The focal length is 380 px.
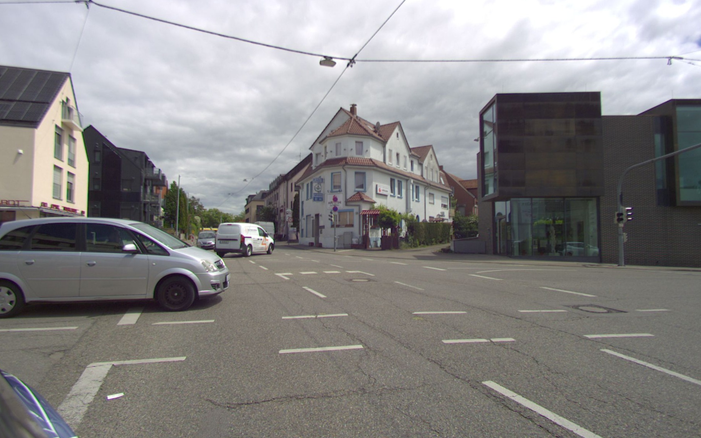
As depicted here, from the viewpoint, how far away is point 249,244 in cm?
2027

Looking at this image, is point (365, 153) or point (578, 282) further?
point (365, 153)

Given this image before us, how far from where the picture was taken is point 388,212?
31099 millimetres

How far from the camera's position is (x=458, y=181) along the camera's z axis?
71.6 metres

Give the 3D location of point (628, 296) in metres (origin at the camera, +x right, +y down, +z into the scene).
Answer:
(6.09, 1.66, 8.53)

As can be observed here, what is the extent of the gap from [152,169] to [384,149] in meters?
31.3

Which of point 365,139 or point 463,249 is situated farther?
point 365,139

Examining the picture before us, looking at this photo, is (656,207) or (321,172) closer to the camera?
(656,207)

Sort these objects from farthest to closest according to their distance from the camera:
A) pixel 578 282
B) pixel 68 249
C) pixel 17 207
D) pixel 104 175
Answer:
pixel 104 175 → pixel 17 207 → pixel 578 282 → pixel 68 249

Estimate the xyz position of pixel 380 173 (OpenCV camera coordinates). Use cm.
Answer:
(280, -417, 3641)

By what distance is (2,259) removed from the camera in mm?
5893

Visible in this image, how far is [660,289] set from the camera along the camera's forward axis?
31.7 ft

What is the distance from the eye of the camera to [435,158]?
4967cm

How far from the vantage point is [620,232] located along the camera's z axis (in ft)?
70.7

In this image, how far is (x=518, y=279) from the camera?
11.3 meters

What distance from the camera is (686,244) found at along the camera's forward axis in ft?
75.2

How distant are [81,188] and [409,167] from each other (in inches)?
1248

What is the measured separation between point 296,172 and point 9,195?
39.0 m

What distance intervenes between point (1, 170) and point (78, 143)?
907 centimetres

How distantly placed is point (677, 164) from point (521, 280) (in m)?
18.9

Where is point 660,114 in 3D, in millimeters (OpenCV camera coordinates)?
(18743, -6170, 23480)

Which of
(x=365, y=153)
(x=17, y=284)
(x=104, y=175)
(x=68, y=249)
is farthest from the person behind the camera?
(x=104, y=175)

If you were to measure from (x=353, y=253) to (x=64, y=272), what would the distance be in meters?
22.7
